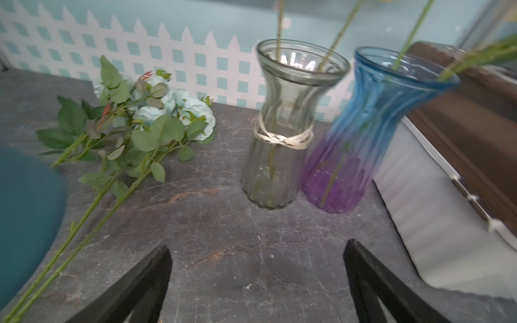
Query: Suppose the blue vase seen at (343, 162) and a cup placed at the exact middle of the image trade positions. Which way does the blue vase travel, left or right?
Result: Left
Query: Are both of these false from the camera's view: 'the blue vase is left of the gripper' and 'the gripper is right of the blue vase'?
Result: Yes
